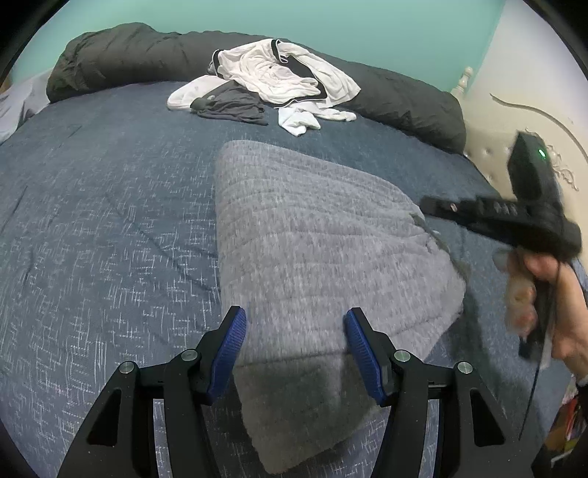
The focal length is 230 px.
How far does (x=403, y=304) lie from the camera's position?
151mm

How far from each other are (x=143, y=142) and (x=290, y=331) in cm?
35.0

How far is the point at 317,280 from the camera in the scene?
0.428 feet

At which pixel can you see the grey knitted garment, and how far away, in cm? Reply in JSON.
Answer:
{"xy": [323, 265], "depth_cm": 13.8}

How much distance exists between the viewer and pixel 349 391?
10.5 centimetres

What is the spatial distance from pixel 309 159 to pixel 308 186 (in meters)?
0.04

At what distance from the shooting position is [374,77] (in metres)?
0.66

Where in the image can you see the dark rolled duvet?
[139,51]

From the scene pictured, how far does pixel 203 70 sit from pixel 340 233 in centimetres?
65.6

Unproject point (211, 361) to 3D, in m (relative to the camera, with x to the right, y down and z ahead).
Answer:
(-0.032, 0.043, 0.074)

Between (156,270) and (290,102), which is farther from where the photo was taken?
(290,102)

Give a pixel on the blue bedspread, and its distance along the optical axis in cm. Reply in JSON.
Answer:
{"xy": [110, 228], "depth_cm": 16.4}

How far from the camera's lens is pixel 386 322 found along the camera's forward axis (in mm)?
136

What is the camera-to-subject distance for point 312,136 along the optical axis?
1.423ft

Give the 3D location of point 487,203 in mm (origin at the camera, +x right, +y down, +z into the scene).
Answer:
(154, -37, 131)

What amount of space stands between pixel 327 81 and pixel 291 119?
31.9cm

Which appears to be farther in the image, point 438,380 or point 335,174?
point 335,174

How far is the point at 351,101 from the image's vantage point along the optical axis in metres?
0.66

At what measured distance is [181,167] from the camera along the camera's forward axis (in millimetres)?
249

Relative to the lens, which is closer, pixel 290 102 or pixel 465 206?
pixel 465 206
